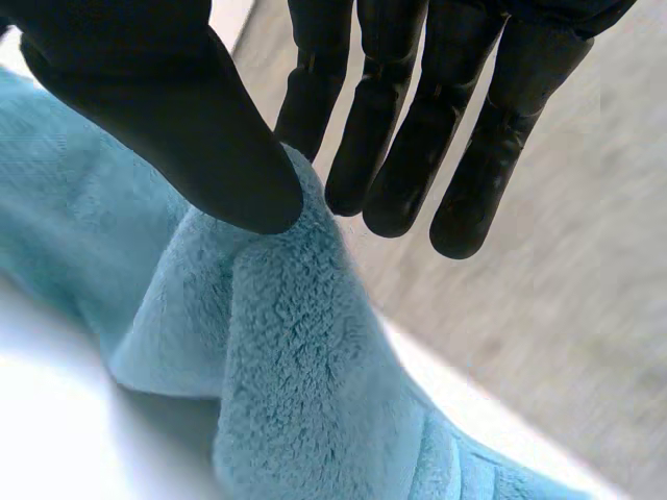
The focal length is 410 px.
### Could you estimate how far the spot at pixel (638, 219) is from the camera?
55.3 centimetres

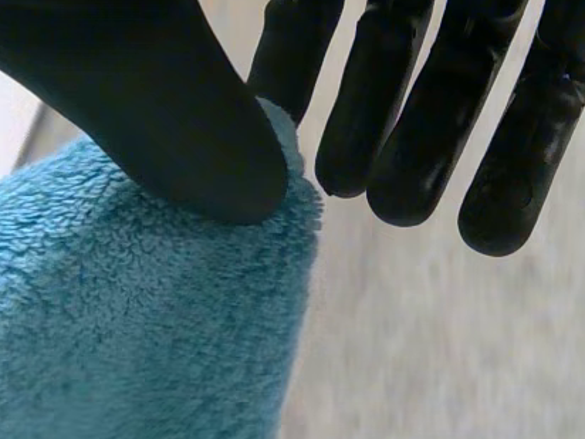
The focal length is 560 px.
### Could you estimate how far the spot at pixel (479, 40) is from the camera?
12.7 centimetres

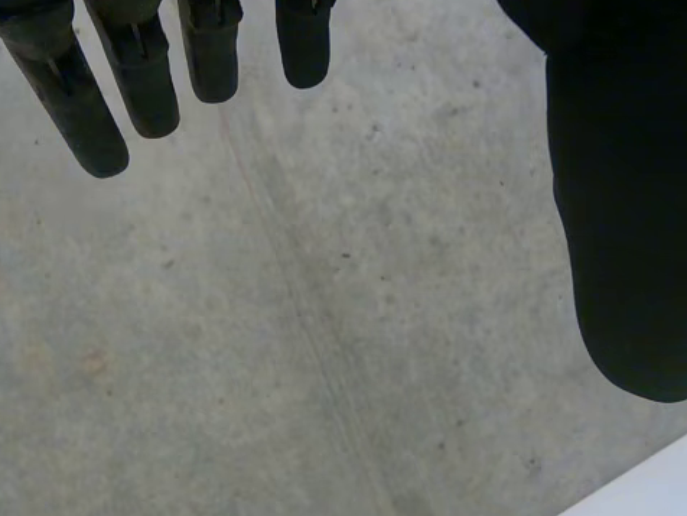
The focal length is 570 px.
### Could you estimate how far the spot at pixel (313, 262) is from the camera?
71.2 centimetres

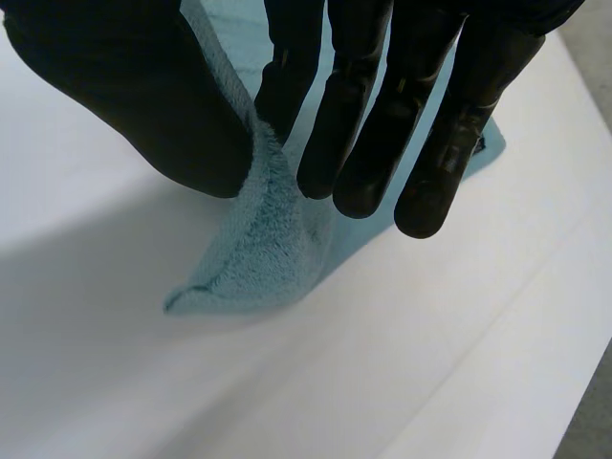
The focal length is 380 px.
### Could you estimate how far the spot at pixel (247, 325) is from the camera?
27.7 centimetres

